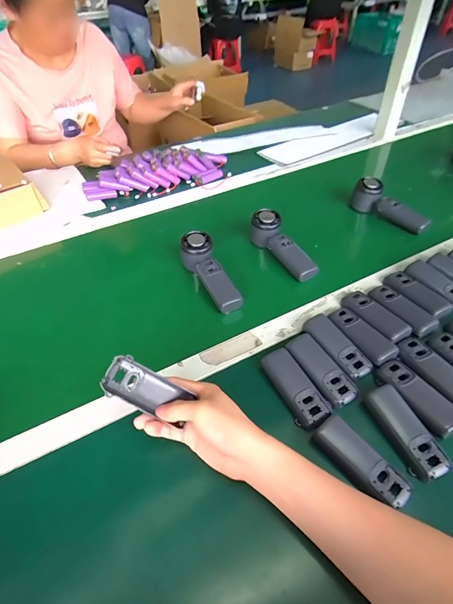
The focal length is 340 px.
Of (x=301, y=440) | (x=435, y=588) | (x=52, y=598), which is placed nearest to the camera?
(x=435, y=588)

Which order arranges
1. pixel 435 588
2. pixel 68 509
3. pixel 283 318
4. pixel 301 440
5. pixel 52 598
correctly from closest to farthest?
pixel 435 588 < pixel 301 440 < pixel 283 318 < pixel 52 598 < pixel 68 509

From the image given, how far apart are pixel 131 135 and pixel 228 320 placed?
4.102 feet

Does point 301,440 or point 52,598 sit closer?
point 301,440

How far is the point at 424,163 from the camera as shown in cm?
83.2

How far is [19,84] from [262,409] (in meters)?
1.02

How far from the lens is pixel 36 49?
35.09 inches

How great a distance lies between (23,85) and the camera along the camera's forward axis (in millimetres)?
898

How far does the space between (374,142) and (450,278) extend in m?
0.57

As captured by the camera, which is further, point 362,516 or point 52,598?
point 52,598

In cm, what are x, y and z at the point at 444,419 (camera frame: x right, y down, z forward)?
(25.4, 13.7, 40.0)

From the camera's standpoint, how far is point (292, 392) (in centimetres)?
42.7

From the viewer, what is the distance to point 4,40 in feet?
2.91

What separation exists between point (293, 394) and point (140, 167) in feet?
2.08

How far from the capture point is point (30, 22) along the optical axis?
33.53 inches

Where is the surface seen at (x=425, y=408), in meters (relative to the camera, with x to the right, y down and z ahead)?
(0.238, 0.127, 0.410)

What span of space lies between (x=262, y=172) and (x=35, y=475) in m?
0.89

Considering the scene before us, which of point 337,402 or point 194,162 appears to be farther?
point 194,162

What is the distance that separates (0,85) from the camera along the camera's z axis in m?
0.89

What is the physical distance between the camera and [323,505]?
31.1 cm

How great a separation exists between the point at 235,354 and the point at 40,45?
96.9cm

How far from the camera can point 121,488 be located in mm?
853

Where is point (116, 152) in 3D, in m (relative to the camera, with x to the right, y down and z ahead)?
(-0.279, -0.379, 0.870)
